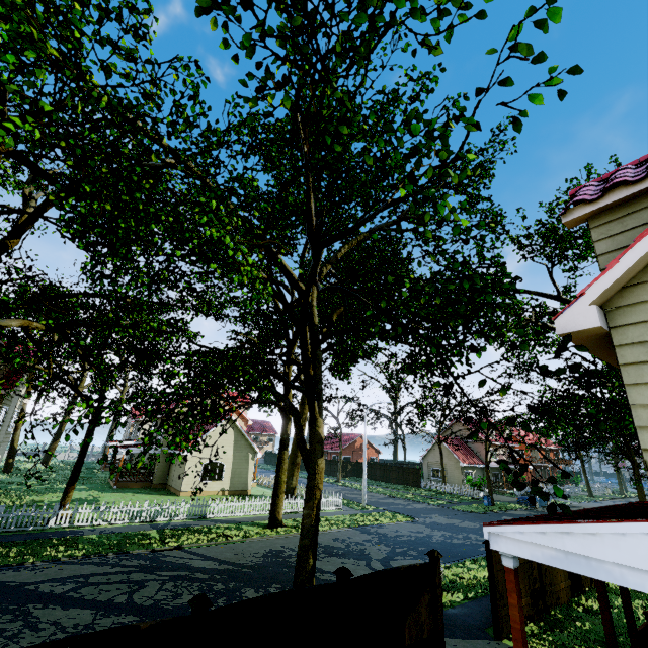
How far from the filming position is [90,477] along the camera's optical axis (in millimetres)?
32969

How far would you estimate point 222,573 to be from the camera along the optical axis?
12023 millimetres

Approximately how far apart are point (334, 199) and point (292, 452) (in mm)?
23434

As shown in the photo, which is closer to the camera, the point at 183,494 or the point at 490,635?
the point at 490,635

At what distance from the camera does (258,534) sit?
17.3 m

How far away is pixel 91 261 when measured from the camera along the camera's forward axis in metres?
7.67

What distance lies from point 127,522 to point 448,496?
3182cm

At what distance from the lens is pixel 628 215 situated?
481 centimetres

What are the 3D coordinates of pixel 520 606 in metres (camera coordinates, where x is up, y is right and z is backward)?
(-3.90, 2.72, -4.47)

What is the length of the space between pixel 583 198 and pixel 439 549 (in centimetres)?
1809

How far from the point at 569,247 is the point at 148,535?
23940 millimetres

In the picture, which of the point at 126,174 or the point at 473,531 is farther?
the point at 473,531

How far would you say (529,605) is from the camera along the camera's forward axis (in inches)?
382

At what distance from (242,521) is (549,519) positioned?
19.1 metres

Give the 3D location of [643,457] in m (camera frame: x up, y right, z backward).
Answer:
(-1.54, 3.70, -3.75)

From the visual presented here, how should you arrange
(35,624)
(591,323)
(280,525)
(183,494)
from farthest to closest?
(183,494) → (280,525) → (35,624) → (591,323)

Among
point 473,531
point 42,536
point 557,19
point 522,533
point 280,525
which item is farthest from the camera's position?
point 473,531

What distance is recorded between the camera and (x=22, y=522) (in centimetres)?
1600

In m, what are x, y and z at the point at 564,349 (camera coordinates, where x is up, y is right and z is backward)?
(-0.34, 3.13, -4.22)

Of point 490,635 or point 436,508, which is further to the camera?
point 436,508

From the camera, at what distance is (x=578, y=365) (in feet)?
13.1

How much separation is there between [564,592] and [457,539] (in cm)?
870

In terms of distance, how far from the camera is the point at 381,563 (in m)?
14.2
